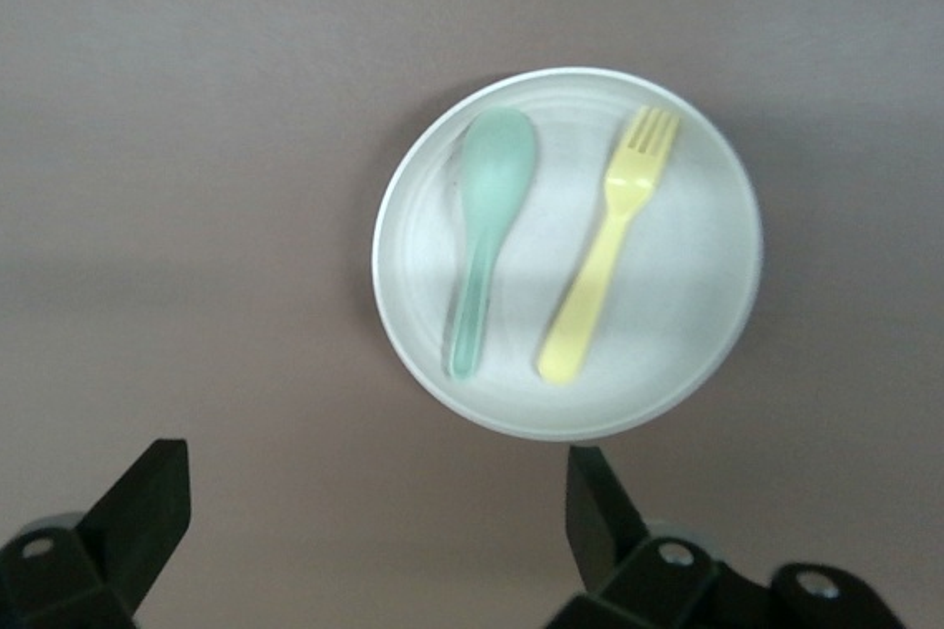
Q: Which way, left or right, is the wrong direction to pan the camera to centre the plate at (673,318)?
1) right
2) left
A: 2
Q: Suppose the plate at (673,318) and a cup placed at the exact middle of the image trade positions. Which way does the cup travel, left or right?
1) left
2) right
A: 2
